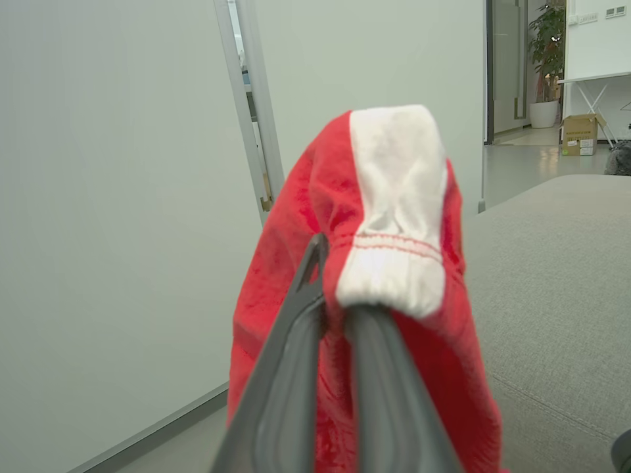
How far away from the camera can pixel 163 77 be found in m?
0.603

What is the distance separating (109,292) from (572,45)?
4032 mm

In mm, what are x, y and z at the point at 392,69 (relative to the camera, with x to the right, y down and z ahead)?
(228, -496, 926)

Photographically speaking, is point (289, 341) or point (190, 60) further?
point (190, 60)

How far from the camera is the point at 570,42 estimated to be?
279.6cm

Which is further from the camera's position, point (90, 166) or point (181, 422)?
point (181, 422)

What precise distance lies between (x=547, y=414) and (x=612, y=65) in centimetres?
373.2

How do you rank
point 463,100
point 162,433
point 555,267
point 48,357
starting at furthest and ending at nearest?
point 463,100 > point 162,433 > point 48,357 > point 555,267

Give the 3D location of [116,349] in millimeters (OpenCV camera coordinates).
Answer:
(-400, 228, 653)

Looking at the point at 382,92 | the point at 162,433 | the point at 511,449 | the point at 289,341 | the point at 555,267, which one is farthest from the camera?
the point at 382,92

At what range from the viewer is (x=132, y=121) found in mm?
589

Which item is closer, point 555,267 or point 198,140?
point 555,267

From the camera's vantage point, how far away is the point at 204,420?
796 millimetres

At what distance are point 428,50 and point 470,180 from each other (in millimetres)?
538

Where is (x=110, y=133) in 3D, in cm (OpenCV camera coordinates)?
(-36.8, -18.6, 57.3)

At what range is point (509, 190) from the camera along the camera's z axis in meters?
2.201

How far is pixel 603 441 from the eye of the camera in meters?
0.307

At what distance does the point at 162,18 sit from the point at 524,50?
5.187 m

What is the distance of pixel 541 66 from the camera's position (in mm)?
4059

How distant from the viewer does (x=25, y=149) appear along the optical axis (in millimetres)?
509

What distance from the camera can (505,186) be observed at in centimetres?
230.6

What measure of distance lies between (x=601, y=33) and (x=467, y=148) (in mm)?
2813

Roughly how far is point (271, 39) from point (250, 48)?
0.060 m
